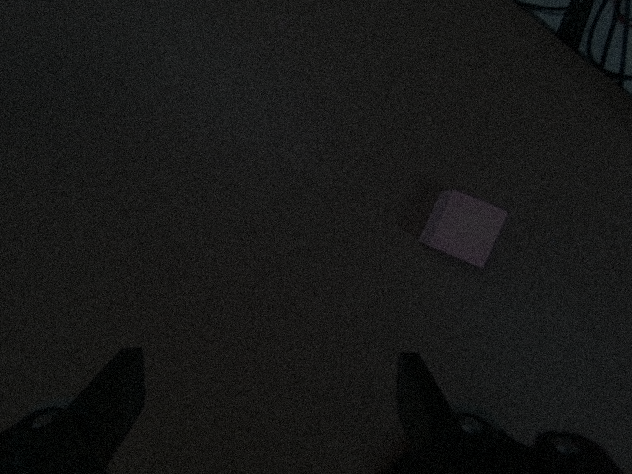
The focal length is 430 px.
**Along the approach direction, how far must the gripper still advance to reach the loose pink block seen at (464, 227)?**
Roughly 27.8 centimetres.

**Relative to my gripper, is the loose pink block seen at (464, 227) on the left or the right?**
Right.

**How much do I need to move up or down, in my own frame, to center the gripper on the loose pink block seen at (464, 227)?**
2.2 centimetres up.

